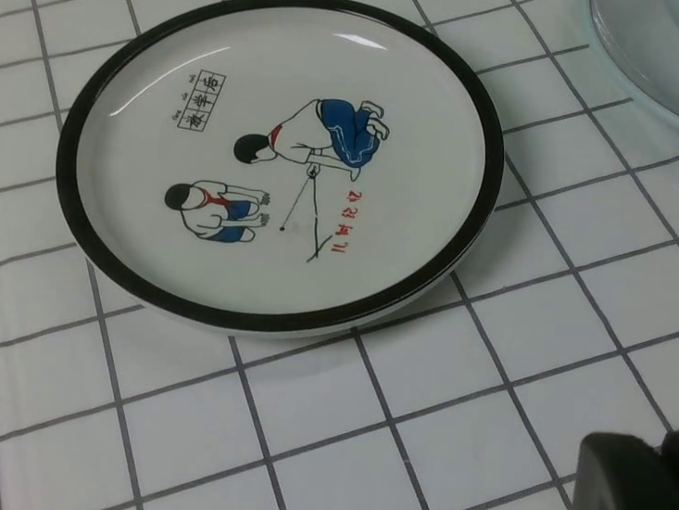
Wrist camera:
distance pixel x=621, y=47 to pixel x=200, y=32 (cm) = 20.3
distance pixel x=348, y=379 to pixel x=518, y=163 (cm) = 13.4
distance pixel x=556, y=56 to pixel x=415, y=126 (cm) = 9.2
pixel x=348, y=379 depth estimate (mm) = 322
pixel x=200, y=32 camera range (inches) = 16.1
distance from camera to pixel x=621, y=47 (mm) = 411
